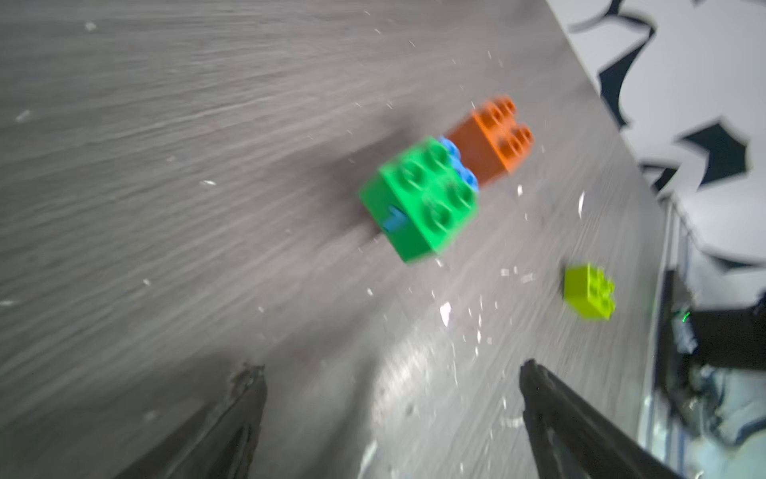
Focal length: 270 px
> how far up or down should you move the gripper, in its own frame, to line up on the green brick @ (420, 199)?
Go 57 mm up.
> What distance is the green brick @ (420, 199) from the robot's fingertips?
My estimate: 61 mm.
